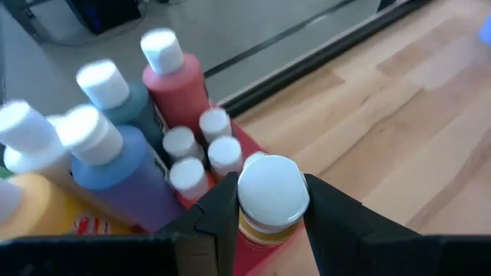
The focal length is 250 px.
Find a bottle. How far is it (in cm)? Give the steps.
Pixel: (116, 169)
Edges: (101, 198), (143, 136)
Apparent size = sqrt((143 - 101)^2 + (198 - 136)^2) = 75 px
Physical size ≈ 4.7 cm
Depth = focal length * physical size / apparent size = 250 * 4.7 / 75 = 15.7 cm
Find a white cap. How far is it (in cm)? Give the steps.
Pixel: (159, 43)
Edges: (153, 29), (171, 72)
Apparent size = sqrt((171 - 153)^2 + (72 - 29)^2) = 47 px
Physical size ≈ 3.6 cm
Depth = focal length * physical size / apparent size = 250 * 3.6 / 47 = 19.1 cm
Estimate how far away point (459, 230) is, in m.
0.240
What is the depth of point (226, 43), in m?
1.931
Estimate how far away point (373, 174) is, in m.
0.282
